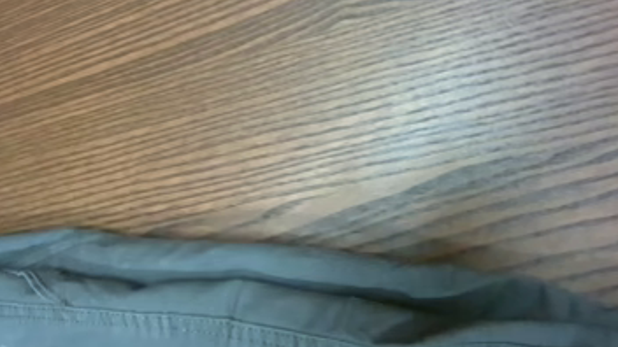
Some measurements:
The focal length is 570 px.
[INFO] distance from camera to the point at (90,58) (inches): 12.5
[INFO] nearest to cam (the point at (380,102)|the point at (6,70)): point at (380,102)
[INFO] the point at (204,335) distance from viewpoint (inches): 10.8
[INFO] the point at (6,70) ↔ the point at (471,18) distance (inches): 10.4
